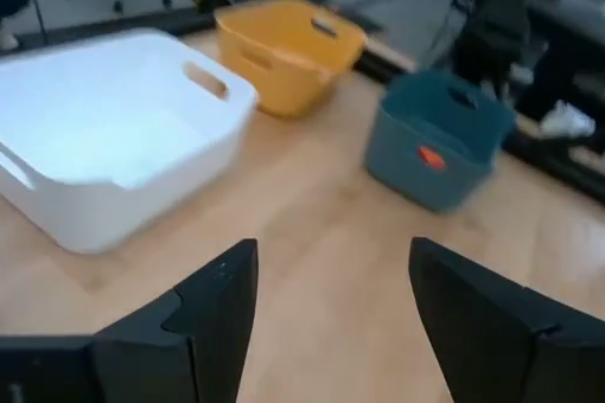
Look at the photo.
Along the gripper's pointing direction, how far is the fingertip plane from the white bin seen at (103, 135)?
26.4 cm.

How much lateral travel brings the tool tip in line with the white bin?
Left: 19.3 cm.

